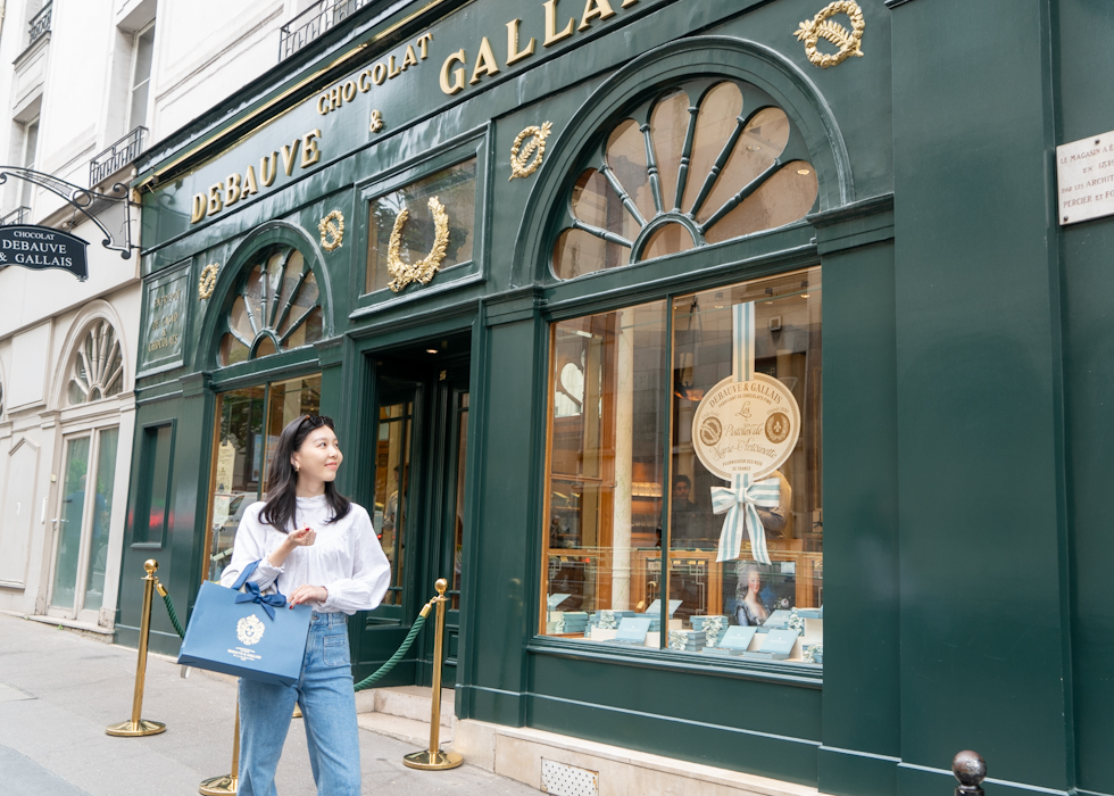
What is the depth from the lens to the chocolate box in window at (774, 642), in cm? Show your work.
Edge pixels: (744, 654), (797, 632)
Physical span across the view ≈ 31.6 cm
Apparent span = √((797 - 744)² + (654 - 632)²) = 57 px
Focal length ≈ 960 px
Distance from the camera = focal length × physical span / apparent span = 960 × 31.6 / 57 = 532.2 cm
